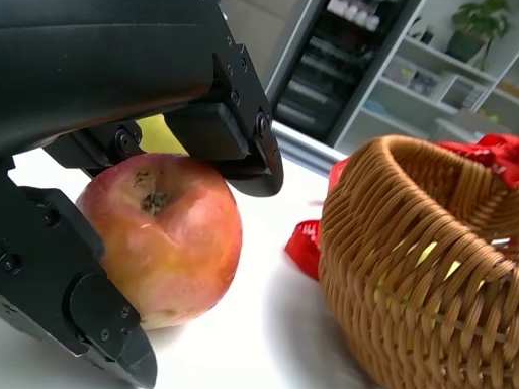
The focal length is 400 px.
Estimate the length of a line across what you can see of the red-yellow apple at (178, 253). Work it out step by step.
Physical size ≈ 6.1 cm
Opposite edges: (133, 156), (206, 312)
Size in pixels = sqrt((206 - 133)^2 + (312 - 156)^2) = 172 px
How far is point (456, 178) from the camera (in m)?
0.261
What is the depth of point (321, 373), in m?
0.179
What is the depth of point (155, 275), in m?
0.123
